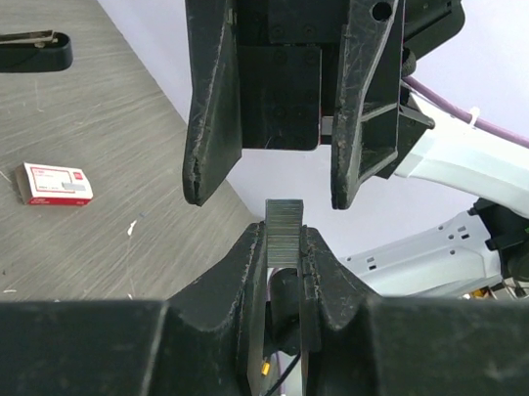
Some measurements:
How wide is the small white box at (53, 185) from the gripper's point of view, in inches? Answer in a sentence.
The width of the small white box at (53, 185) is 1.6 inches.
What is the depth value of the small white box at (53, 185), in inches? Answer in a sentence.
Seen from the camera, the small white box at (53, 185) lies at a depth of 16.3 inches.
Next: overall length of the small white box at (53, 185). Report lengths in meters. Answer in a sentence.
Tip to tip, the small white box at (53, 185) measures about 0.068 meters.
